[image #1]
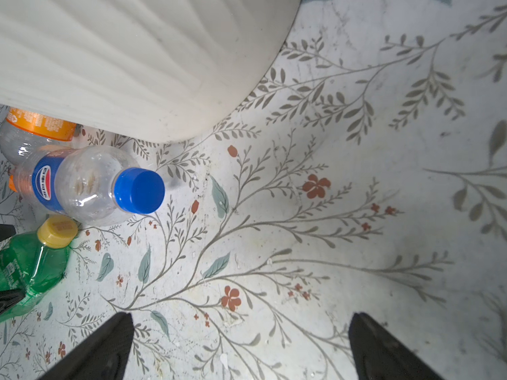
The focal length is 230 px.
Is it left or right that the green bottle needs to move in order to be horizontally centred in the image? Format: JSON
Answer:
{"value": "right"}
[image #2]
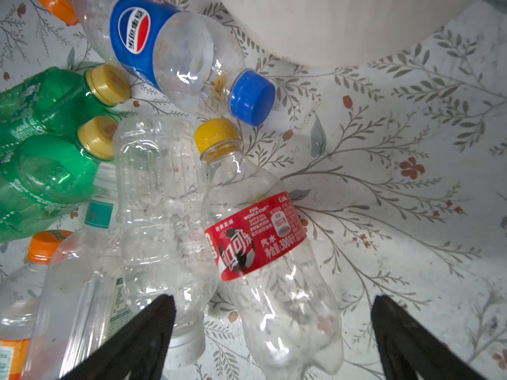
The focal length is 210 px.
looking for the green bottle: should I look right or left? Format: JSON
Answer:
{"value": "left"}
